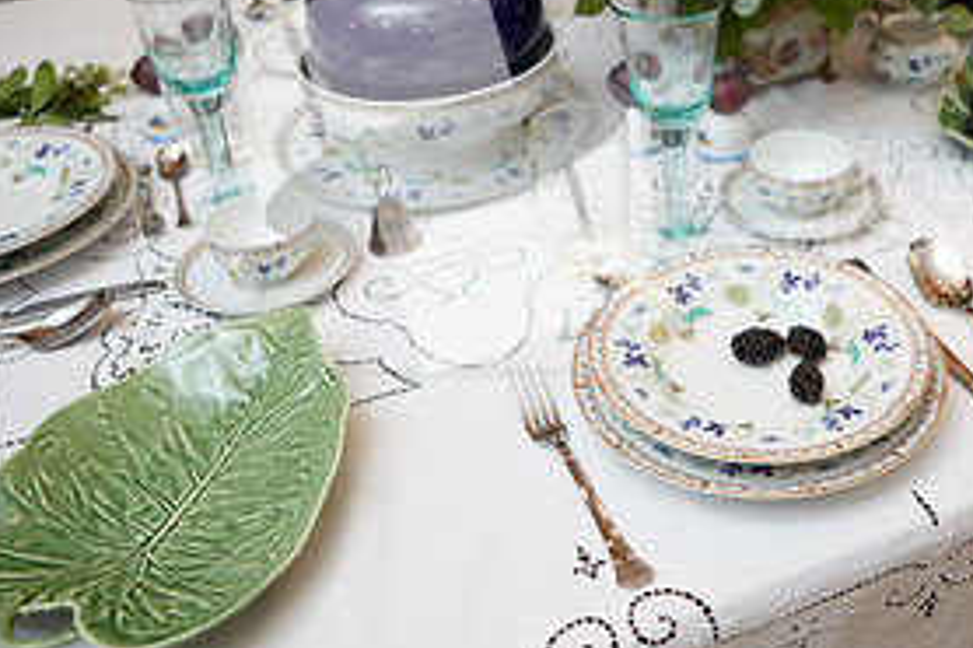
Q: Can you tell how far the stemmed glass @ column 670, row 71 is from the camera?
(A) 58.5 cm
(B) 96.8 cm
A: B
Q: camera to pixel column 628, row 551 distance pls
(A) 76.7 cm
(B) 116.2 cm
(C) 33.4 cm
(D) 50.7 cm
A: A
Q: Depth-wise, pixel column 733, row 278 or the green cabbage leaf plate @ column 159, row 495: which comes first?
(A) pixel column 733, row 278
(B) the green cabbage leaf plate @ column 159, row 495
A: B
